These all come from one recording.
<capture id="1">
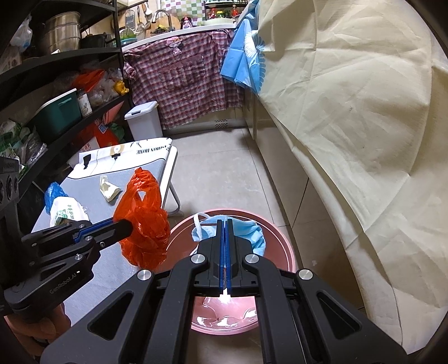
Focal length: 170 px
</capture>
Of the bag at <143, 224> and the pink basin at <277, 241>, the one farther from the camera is the pink basin.
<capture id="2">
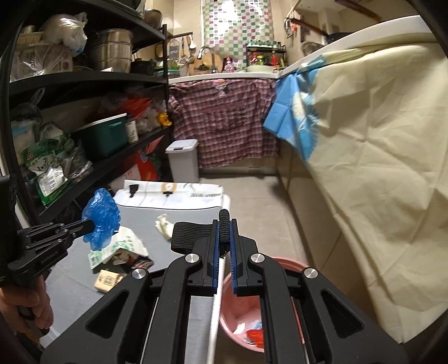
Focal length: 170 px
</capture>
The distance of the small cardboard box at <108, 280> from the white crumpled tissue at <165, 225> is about 0.219 m.
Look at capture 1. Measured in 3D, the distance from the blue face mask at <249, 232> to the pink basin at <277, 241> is 0.198 m.
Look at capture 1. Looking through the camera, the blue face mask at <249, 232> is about 0.142 m away.
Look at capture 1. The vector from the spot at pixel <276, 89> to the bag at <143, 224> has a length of 0.349 m.
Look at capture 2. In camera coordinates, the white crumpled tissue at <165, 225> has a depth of 0.440 m.
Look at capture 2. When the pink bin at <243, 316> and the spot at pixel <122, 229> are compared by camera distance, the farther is the pink bin at <243, 316>.
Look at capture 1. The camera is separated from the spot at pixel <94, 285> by 0.195 m.
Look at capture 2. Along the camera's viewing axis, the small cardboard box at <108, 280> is 0.266 m out.
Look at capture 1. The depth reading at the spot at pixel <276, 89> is 0.317 m.
